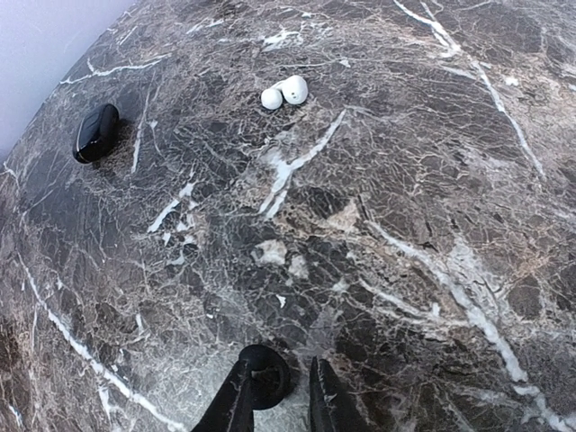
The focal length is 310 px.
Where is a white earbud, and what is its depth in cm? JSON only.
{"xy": [294, 87], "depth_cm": 15.6}
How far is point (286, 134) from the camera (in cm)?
16.1
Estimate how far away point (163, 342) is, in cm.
13.8
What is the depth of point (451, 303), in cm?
10.2
